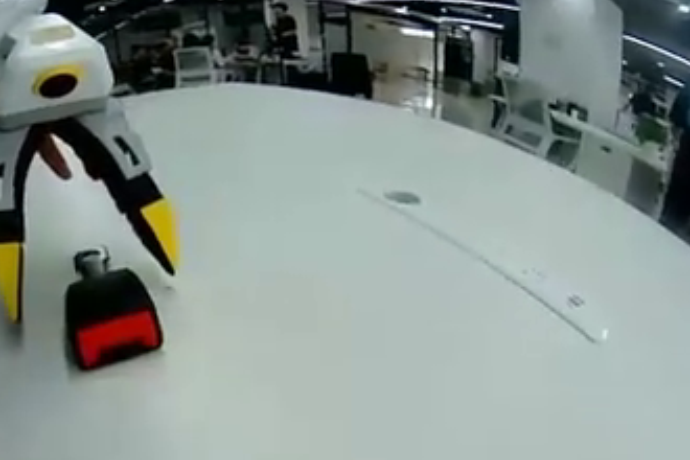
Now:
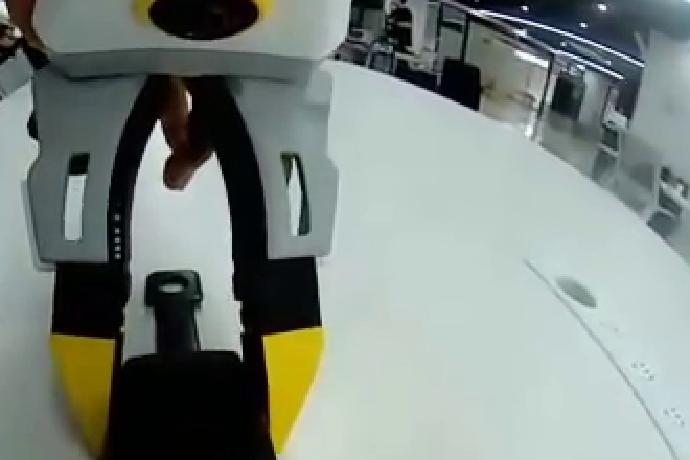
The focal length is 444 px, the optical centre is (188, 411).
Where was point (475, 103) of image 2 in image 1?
[368, 89]
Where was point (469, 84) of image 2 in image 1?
[359, 73]
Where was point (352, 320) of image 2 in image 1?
[217, 252]
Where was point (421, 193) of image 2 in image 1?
[278, 171]
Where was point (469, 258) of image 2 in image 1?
[311, 202]
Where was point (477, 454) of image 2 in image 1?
[305, 295]
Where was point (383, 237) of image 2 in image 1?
[243, 205]
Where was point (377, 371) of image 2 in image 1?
[233, 271]
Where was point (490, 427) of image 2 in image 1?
[315, 282]
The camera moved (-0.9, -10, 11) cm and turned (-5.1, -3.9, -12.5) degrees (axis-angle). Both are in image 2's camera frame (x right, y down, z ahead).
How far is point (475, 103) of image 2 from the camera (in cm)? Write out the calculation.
In image 1: (368, 89)
Lens distortion: too large to triangulate
Estimated depth ≈ 282.5 cm
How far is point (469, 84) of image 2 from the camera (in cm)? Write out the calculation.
In image 1: (359, 73)
Lens distortion: too large to triangulate
Estimated depth ≈ 272.1 cm
